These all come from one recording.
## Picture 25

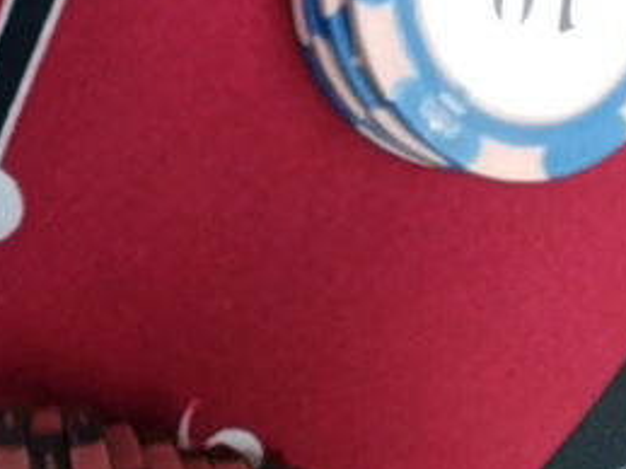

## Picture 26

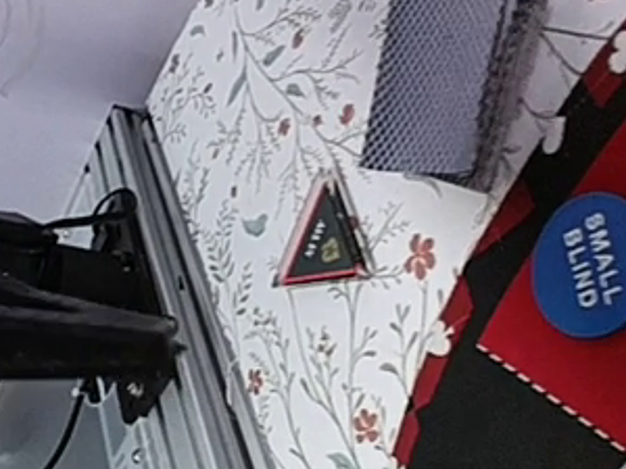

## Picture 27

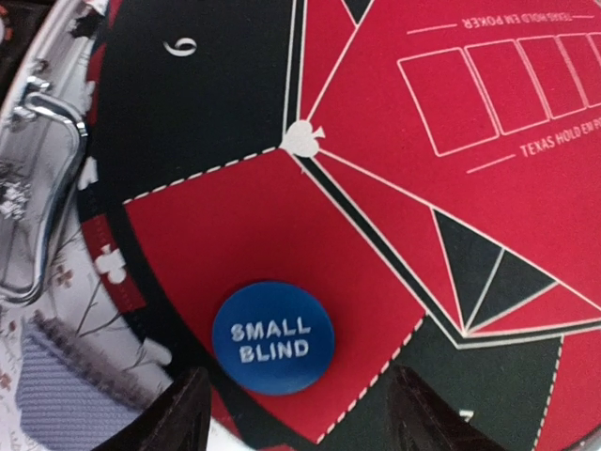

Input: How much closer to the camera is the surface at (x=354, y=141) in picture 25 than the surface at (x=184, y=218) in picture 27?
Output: 29 millimetres
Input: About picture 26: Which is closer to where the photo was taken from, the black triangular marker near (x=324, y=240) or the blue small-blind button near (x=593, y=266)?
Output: The blue small-blind button
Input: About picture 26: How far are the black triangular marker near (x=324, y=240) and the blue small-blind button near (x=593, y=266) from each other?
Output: 150 millimetres
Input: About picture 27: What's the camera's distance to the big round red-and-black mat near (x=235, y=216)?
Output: 122 millimetres
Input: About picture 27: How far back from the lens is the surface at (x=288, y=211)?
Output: 123 millimetres
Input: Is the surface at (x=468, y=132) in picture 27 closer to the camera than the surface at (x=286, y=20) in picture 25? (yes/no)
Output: No
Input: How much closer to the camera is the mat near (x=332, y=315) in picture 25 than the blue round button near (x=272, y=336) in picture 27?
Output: 22 millimetres
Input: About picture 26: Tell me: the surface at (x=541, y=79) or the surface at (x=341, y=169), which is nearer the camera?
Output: The surface at (x=541, y=79)
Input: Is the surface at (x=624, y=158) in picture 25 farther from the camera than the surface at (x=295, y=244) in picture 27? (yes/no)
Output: No
